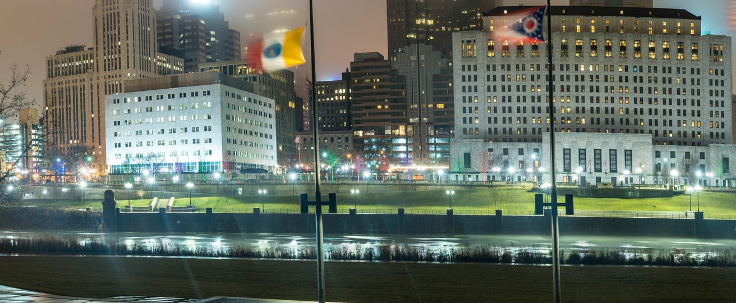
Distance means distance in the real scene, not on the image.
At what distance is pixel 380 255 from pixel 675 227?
1138 inches

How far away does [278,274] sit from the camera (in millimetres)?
37358

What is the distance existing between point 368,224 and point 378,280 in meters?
32.2

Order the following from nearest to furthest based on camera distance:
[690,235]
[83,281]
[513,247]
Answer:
[83,281] < [513,247] < [690,235]

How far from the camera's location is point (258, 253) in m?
47.6

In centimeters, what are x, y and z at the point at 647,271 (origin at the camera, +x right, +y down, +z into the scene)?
(1300, 557, 3966)

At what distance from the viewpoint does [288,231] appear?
67569 mm

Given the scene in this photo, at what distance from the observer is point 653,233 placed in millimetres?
65095

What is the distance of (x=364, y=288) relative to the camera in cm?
3276

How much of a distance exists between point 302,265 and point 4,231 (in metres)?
41.8

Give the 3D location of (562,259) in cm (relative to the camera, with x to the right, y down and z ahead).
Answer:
(1044, 577, 4582)

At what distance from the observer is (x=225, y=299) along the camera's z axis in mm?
28669

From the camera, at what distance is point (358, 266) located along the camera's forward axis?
134 feet

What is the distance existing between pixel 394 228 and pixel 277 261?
940 inches

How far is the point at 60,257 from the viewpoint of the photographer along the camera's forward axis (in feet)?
153

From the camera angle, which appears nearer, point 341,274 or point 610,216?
point 341,274

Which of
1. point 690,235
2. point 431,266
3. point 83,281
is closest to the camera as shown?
point 83,281

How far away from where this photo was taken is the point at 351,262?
140ft

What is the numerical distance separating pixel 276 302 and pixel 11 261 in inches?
845

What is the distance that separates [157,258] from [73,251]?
30.7ft

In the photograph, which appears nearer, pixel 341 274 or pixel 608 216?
pixel 341 274

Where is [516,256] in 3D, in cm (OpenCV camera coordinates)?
(817, 572, 4692)

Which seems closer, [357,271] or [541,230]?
[357,271]
